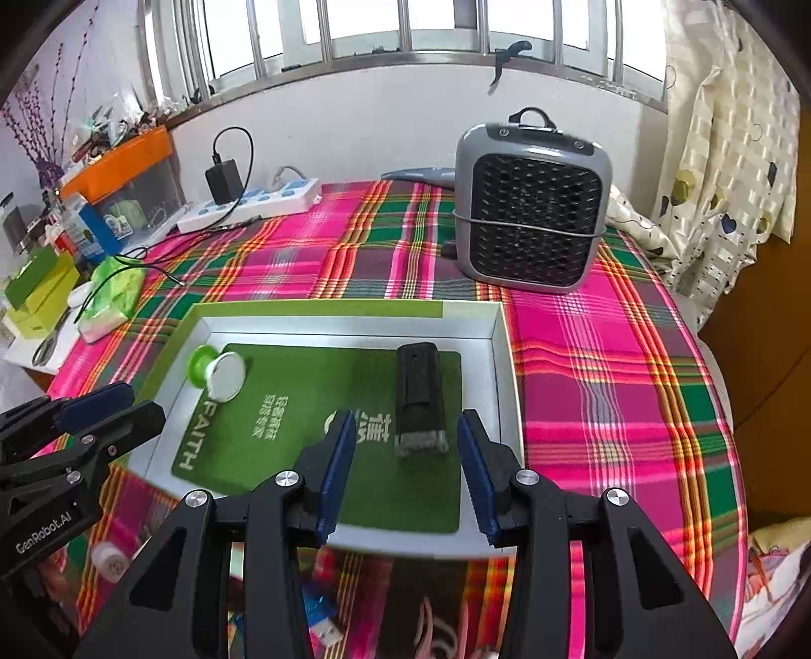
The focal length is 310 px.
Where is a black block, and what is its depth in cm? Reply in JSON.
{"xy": [418, 396], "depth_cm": 16.3}
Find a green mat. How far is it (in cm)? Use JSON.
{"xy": [304, 421], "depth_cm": 17.9}
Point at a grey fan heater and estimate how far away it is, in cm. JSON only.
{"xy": [530, 208], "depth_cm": 18.8}
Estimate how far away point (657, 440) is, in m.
0.146
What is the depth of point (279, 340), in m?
0.223
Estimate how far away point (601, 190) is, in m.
0.162
